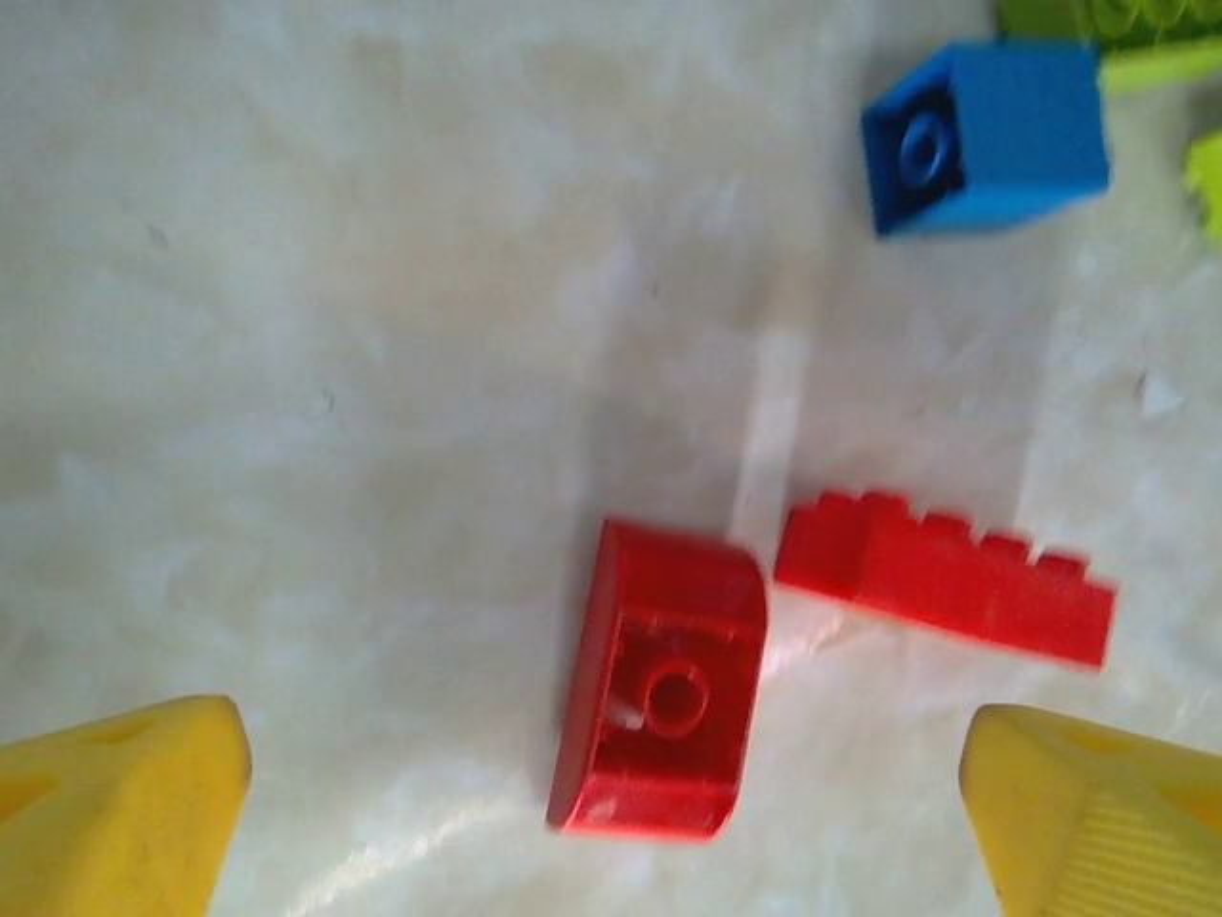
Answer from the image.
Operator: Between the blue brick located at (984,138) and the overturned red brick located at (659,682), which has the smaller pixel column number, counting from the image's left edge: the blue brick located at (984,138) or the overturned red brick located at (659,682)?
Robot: the overturned red brick
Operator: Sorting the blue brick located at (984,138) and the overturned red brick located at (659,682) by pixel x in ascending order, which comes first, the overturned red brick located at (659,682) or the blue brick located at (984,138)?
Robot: the overturned red brick
